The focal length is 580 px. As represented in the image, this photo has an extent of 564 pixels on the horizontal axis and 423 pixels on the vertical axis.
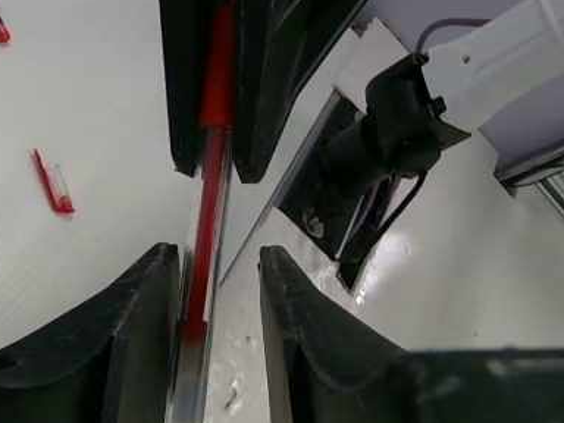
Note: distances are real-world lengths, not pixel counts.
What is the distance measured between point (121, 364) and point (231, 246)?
0.38 m

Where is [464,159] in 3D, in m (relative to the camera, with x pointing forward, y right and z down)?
(0.801, 0.248, -0.072)

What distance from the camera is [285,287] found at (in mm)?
110

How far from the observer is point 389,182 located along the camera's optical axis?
654mm

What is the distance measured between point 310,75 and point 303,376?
0.344ft

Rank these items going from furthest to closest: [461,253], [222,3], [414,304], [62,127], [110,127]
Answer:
[461,253] → [414,304] → [110,127] → [62,127] → [222,3]

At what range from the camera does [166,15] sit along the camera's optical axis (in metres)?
0.13

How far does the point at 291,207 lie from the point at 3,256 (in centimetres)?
26.0

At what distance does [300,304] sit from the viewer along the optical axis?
3.96 inches

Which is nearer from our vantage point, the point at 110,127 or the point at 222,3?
the point at 222,3

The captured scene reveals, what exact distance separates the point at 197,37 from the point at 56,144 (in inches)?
11.90

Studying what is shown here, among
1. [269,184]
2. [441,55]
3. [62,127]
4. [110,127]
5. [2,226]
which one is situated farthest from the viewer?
[269,184]

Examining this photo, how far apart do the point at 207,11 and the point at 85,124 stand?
315 mm

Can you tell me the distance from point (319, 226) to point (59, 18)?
28.9 centimetres

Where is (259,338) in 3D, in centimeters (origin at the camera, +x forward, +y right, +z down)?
(44.9, -1.8, 9.8)

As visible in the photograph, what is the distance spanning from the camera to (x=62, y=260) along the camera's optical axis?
36.8cm

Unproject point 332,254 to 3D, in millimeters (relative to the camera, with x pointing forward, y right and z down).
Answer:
(544, 46, 40)

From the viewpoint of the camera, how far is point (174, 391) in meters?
0.13

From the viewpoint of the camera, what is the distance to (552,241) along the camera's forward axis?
0.89 metres

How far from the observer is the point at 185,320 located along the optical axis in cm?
12.9

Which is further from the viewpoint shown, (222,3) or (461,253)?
(461,253)

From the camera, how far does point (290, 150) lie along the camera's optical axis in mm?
565
